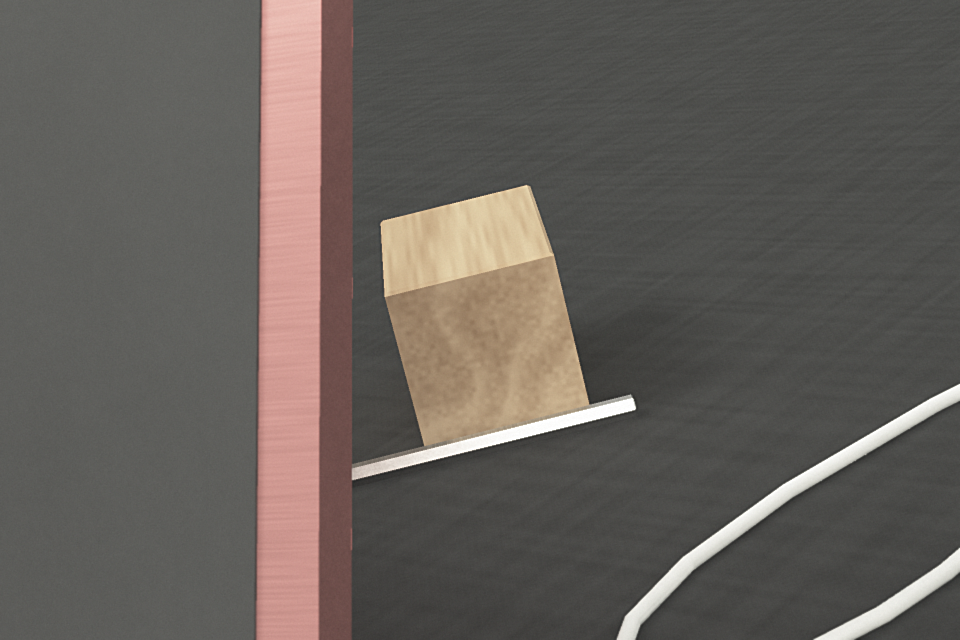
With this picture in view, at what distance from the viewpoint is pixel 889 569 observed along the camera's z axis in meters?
0.375

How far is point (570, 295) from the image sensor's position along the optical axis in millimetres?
567

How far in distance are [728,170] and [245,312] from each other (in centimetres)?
40.3

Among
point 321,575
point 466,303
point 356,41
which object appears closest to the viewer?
point 321,575

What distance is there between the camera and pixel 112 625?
0.265 m

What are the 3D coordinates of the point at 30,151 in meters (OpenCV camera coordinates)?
(-0.062, -0.023, 0.281)

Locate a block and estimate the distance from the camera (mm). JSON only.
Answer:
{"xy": [479, 315], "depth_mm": 468}

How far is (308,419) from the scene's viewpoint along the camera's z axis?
0.840ft

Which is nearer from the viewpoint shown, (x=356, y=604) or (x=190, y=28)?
(x=190, y=28)

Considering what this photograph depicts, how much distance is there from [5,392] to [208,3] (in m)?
0.059

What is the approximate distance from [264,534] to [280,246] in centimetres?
3.7

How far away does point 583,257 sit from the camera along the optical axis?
1.959 ft

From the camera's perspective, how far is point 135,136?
0.897ft

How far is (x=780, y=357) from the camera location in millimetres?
486

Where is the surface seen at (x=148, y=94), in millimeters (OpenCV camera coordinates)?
(-44, -30, 273)

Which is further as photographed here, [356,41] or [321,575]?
[356,41]

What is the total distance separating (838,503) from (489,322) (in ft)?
0.329

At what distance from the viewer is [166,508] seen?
0.865 feet
